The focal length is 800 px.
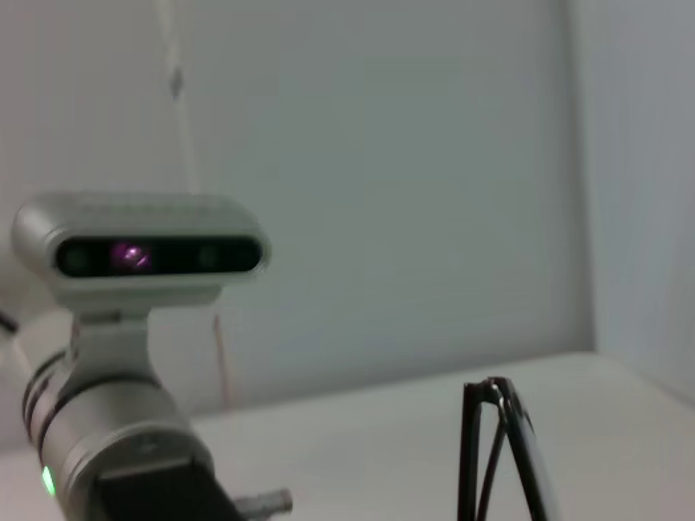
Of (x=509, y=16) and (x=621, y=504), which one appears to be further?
(x=509, y=16)

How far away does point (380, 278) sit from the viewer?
34.67 inches

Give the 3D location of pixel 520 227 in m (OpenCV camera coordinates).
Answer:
(0.194, -0.037, 0.898)

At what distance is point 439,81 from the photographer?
844mm

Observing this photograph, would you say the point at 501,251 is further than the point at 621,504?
Yes

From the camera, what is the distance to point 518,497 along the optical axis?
62.8cm

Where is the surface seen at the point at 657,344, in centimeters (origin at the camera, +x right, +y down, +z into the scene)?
(31.0, 8.5, 80.4)

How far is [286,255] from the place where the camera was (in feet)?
2.813

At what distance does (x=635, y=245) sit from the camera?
813mm

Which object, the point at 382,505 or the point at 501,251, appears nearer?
the point at 382,505

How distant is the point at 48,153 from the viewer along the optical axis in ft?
2.587

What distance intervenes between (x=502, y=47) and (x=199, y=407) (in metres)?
0.503

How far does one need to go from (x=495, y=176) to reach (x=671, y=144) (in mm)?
203

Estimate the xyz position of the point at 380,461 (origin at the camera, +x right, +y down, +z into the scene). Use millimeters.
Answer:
(29, 175, 701)

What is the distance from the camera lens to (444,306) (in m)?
0.903

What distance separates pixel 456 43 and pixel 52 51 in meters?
0.397

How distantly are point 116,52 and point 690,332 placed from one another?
0.603 m

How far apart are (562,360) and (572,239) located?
138 millimetres

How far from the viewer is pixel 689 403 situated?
29.55 inches

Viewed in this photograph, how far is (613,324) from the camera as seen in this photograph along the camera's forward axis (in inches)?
35.01

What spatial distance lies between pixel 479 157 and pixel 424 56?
12.4 cm
